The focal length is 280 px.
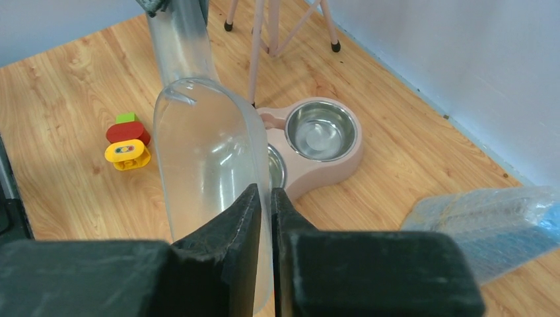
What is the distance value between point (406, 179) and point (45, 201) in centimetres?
60.4

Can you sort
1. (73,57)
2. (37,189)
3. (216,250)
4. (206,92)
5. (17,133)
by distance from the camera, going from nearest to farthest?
(216,250), (206,92), (37,189), (17,133), (73,57)

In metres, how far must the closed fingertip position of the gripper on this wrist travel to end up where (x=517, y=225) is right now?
0.261

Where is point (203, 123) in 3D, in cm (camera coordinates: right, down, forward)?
(-4.0, -1.8, 15.5)

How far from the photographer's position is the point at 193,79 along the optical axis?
146 mm

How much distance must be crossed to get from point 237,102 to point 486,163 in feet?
1.773

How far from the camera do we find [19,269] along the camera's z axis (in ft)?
0.105

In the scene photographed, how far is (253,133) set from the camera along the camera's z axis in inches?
5.85

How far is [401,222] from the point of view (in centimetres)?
45.4

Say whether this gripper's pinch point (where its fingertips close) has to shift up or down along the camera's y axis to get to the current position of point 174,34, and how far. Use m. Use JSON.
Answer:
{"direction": "up", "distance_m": 0.077}

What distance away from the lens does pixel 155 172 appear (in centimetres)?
48.6

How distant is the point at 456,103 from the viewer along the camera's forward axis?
54.5 cm

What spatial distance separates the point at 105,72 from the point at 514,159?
31.95 inches

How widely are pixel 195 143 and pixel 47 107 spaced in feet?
1.841

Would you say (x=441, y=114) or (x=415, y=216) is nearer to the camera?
(x=415, y=216)

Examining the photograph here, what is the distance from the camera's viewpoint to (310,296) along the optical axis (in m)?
0.030

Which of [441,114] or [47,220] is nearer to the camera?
[47,220]

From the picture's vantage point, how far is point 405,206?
0.468 m

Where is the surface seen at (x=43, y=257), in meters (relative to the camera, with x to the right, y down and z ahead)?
(-0.027, 0.012, 0.033)

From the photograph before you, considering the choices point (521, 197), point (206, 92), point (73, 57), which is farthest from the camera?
point (73, 57)

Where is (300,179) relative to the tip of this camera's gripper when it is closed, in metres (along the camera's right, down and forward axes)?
(0.042, 0.016, 0.287)

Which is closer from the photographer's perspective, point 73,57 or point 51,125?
point 51,125

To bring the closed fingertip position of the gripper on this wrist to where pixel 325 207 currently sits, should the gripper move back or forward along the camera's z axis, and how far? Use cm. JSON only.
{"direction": "forward", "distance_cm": 31.5}

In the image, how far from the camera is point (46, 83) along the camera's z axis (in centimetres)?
57.1

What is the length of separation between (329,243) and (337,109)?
0.483 metres

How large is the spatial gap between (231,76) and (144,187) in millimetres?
278

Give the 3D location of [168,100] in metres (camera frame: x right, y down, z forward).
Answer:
(-0.057, -0.030, 0.149)
